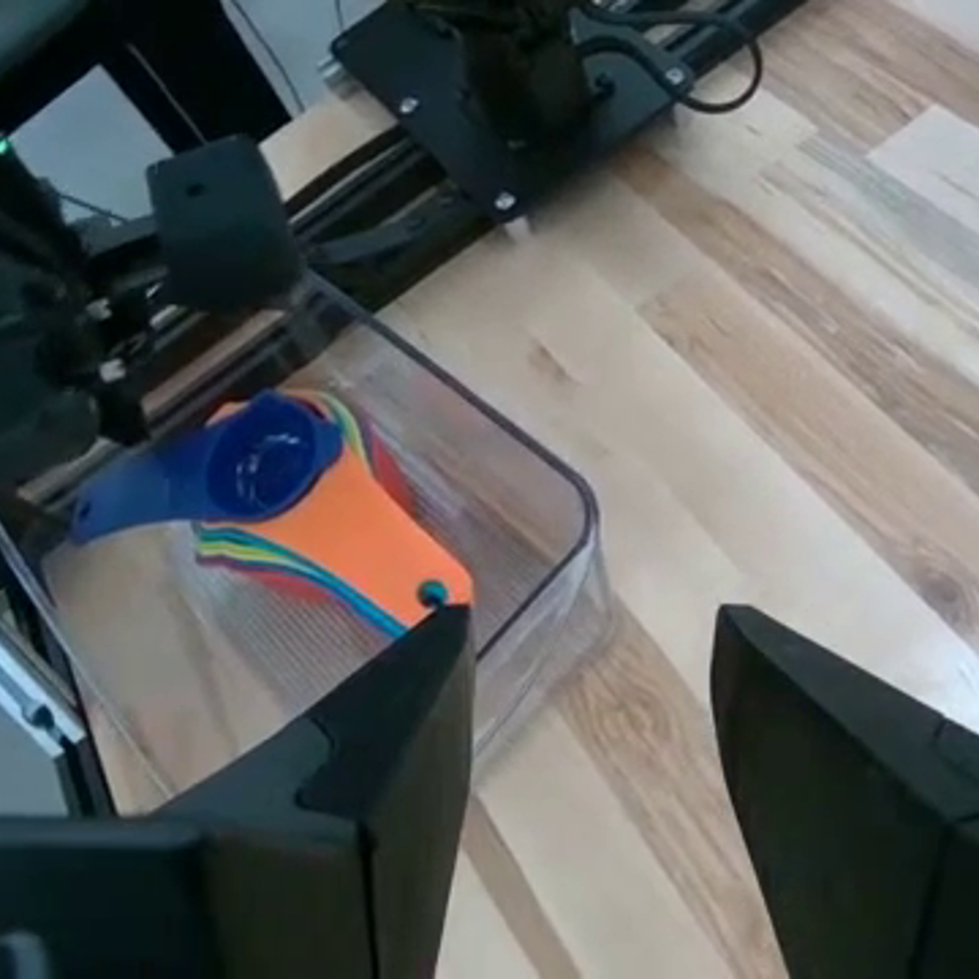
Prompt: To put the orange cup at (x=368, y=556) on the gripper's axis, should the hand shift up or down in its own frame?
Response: Down.

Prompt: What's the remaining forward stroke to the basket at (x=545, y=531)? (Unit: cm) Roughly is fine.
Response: 26cm.

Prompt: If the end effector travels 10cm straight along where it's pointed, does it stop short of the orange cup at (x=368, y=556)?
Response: Yes.

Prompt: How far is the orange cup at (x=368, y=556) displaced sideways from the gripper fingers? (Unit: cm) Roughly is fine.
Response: Left 6cm.

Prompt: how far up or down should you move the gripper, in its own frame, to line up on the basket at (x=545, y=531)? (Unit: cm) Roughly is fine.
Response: Down 9cm.

